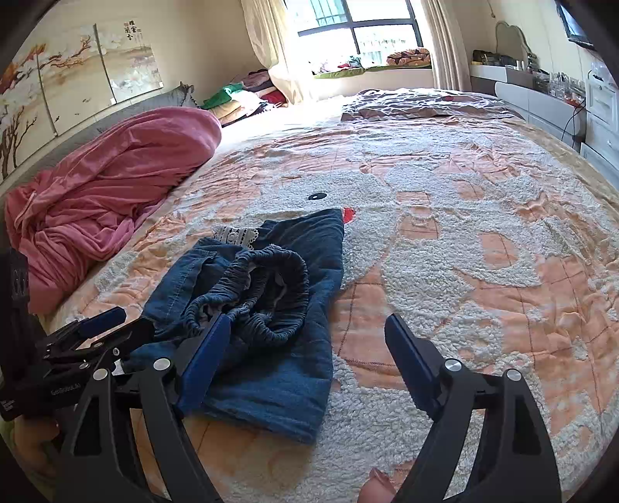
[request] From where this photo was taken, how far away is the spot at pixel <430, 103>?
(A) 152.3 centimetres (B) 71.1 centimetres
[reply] (B)
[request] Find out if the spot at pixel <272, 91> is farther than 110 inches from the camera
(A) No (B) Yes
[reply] (A)
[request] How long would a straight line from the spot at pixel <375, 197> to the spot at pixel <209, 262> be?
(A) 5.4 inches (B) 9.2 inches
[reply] (B)
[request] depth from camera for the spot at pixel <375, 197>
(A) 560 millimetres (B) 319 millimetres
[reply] (B)
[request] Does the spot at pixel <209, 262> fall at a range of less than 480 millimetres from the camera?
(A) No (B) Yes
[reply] (B)
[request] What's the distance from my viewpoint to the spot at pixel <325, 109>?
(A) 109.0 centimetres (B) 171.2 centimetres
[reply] (A)
